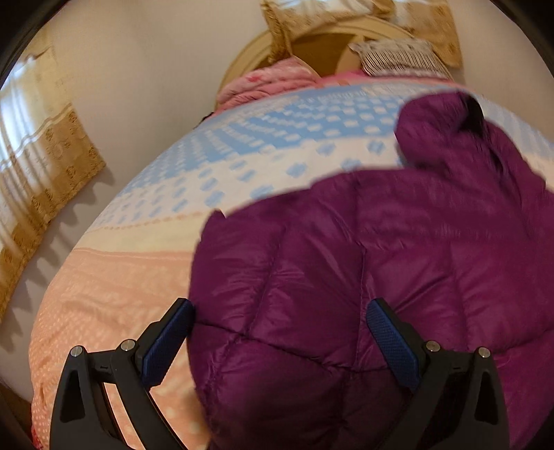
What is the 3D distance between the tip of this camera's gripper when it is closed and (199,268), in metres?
0.054

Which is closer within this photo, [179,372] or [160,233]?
[179,372]

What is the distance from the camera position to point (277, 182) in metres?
0.256

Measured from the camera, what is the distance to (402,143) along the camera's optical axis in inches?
8.08

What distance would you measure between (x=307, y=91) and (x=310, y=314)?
958 millimetres

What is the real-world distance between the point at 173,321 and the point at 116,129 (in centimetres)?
180.4

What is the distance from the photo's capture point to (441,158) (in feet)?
0.527

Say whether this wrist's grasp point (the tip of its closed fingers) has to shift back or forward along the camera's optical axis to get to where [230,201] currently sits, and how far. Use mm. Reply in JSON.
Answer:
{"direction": "forward", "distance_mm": 128}

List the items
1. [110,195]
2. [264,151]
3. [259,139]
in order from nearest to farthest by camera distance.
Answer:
[264,151], [259,139], [110,195]

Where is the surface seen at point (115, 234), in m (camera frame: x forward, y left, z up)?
(0.341, 0.334, 0.006)

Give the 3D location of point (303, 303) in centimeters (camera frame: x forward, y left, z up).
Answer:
(10.1, -1.2, -3.2)

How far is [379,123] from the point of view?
12.68 inches

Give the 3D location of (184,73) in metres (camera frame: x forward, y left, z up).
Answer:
(1.326, 0.841, 1.455)

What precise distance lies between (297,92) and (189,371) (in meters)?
1.042

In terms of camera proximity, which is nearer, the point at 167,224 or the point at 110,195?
the point at 167,224

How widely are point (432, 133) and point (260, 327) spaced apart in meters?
0.291

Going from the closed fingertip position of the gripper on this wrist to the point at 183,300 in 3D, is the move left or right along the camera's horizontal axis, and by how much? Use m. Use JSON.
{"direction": "left", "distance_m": 0.051}

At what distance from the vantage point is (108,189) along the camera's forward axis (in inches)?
45.59

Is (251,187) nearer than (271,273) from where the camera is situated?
No

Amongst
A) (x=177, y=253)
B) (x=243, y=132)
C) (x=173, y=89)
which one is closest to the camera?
(x=177, y=253)

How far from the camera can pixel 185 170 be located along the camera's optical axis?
1.425ft

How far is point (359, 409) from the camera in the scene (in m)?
0.070

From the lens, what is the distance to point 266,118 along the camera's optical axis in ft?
1.811

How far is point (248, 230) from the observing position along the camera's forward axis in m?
0.143

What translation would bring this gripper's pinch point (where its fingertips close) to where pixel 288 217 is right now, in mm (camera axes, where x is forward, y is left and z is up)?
(23, -7, 50)

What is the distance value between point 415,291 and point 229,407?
0.108 meters

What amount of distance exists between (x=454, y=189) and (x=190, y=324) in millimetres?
222
